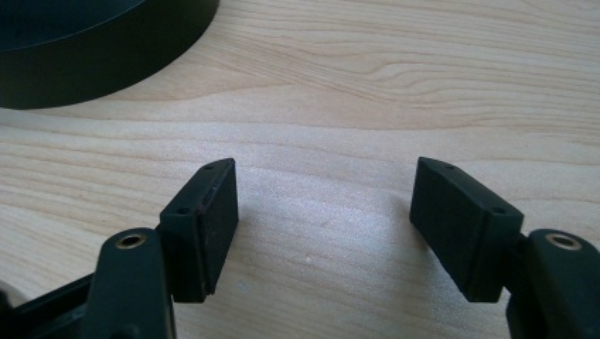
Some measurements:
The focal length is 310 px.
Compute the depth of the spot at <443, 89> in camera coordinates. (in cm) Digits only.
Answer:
13.5
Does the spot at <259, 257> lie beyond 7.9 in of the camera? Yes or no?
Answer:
no
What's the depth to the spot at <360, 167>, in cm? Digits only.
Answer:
11.7
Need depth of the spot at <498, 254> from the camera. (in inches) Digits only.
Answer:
2.5
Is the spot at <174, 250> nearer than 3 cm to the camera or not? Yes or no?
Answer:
no
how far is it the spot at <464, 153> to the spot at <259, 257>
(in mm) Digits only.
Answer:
87
